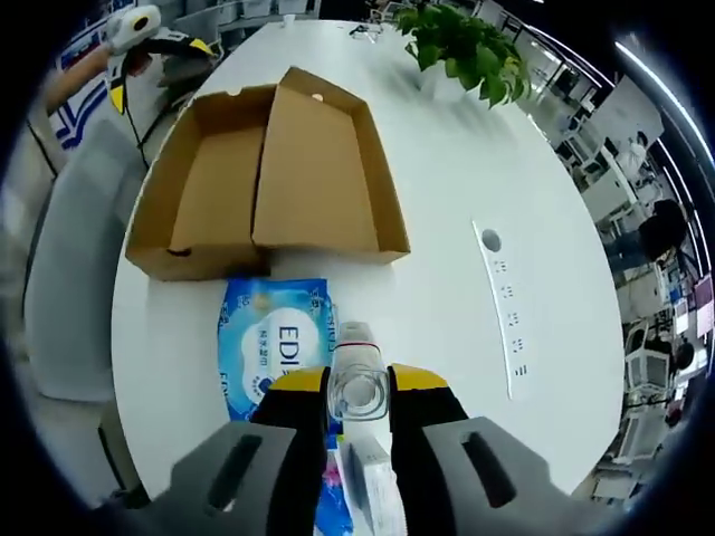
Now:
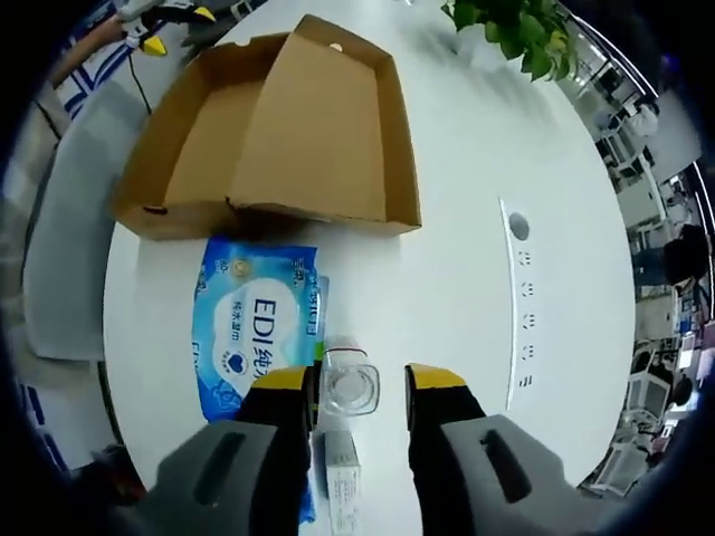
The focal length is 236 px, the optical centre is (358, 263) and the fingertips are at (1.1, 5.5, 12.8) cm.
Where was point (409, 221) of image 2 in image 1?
[399, 249]
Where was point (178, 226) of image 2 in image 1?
[193, 267]
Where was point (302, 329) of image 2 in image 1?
[323, 348]
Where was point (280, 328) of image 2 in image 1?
[304, 350]
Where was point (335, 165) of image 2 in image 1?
[334, 207]
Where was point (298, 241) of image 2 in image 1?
[306, 275]
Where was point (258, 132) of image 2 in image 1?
[270, 182]
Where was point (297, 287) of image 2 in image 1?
[314, 313]
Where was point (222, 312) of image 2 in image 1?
[249, 341]
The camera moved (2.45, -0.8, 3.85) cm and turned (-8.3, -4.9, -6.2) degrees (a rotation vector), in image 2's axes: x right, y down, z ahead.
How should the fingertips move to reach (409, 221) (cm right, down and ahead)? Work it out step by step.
Same point in image 1: (399, 249)
Lens distortion: small
Corrected for the turn = (399, 249) rotated by (8.3, 4.9, 6.2) degrees = (424, 219)
Parallax in x = 424 - 409 = 15 px
Pixels from centre = 424 - 358 = 66 px
Depth = (focal length * move right - pixels from centre * move ahead) / parallax = (236 * 2.45 - 66 * 3.85) / 15 = (578.2 - 254.1) / 15 = 324.1 / 15 = 21.6 cm
Right of the camera ≈ 4.8 cm
Down from the camera ≈ -4.0 cm
From the fingertips = (right, down, depth) - fingertips = (4.8, -4.0, 21.6) - (1.1, 5.5, 12.8) = (3.7, -9.5, 8.8) cm
Between the fingers? no
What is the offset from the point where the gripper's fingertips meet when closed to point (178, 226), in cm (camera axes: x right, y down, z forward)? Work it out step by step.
Same point in image 1: (193, 267)
Lens distortion: too large to triangulate
Depth by eye ≈ 17.6 cm
Right of the camera ≈ -17.4 cm
Down from the camera ≈ -3.6 cm
From the fingertips = (right, down, depth) - fingertips = (-17.4, -3.6, 17.6) - (1.1, 5.5, 12.8) = (-18.5, -9.1, 4.8) cm
Between the fingers? no
